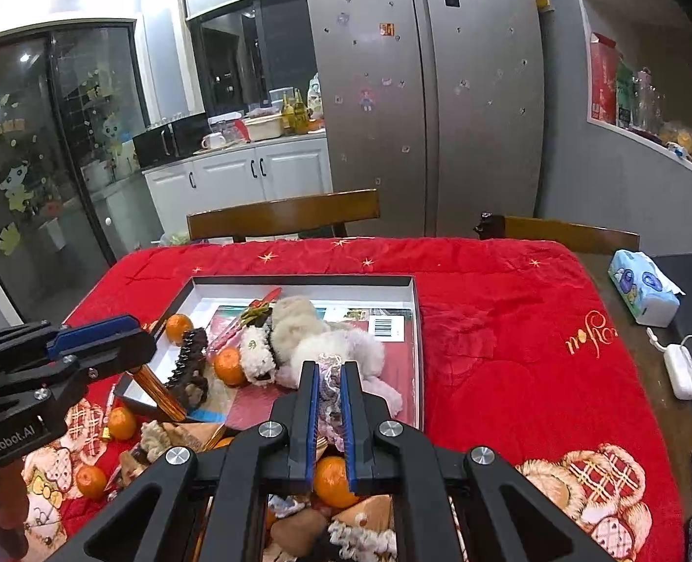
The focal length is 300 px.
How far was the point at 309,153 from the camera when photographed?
59.89 inches

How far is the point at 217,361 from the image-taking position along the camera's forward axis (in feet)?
0.919

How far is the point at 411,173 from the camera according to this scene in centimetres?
113.1

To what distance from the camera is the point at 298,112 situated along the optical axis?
4.793 feet

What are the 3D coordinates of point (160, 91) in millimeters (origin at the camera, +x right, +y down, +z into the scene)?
(-1347, -1441, 1595)

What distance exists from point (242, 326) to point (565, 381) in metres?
0.354

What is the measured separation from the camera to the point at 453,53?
0.812 meters

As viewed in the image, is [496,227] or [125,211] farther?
[125,211]

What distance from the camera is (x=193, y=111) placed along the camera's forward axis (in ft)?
5.576

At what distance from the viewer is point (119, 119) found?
139.9 cm

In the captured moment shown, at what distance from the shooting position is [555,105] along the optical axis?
82.9 cm

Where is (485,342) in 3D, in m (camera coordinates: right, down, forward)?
(0.157, 0.067, 0.307)

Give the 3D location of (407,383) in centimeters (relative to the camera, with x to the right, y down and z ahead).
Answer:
(6.0, 9.7, 27.2)

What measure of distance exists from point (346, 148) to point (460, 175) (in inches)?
18.18

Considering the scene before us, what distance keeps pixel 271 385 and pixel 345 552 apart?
182mm

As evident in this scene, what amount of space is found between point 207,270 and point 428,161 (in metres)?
0.941

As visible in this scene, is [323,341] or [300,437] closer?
[300,437]

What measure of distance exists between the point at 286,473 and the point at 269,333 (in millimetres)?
237

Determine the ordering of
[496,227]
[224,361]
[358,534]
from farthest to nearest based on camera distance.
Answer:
[496,227]
[224,361]
[358,534]

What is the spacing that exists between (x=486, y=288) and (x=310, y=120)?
1.509 metres

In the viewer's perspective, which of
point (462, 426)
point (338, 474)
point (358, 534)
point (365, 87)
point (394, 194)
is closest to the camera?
point (358, 534)

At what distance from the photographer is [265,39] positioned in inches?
57.59
